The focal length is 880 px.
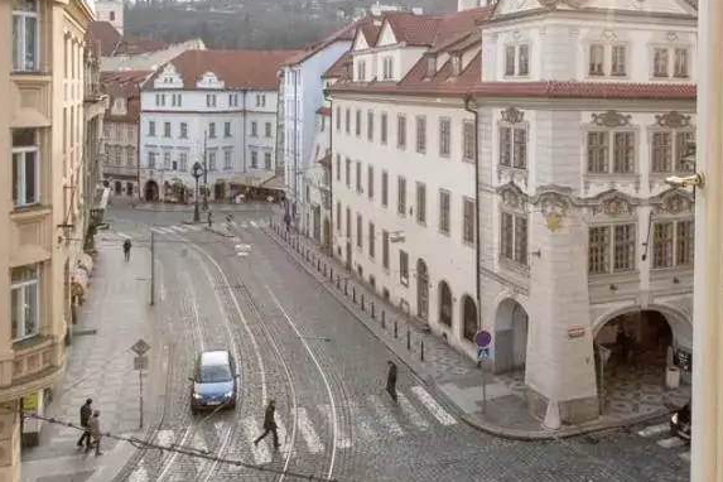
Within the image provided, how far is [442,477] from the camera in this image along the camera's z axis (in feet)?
55.9

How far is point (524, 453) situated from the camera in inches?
716

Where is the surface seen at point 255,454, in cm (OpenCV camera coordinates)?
(-205, 413, 1805)

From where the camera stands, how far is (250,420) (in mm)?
19905

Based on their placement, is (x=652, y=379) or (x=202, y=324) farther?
(x=202, y=324)

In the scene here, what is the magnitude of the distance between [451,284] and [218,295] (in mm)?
10153

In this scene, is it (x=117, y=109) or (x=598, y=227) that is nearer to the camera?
(x=598, y=227)

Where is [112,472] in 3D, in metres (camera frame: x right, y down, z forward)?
(-4.57, 4.21, 17.17)

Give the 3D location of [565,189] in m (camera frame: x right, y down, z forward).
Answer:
(4.50, -1.16, 19.18)

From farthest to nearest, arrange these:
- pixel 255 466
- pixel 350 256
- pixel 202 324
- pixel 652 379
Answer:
pixel 350 256
pixel 202 324
pixel 652 379
pixel 255 466

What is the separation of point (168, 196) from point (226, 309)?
36.1m

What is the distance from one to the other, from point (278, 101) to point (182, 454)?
44701 millimetres

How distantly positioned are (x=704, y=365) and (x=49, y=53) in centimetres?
1257

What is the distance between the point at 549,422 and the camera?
1948cm

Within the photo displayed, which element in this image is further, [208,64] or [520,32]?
[208,64]

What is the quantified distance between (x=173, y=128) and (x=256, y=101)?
6.22m

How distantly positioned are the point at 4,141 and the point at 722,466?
1205cm

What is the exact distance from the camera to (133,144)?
66472 millimetres

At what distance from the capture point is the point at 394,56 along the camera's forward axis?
31579 mm

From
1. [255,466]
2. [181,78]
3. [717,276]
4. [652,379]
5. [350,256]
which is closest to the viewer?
[717,276]

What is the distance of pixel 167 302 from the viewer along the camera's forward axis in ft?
101

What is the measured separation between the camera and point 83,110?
2924 centimetres

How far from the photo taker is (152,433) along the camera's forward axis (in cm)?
1930
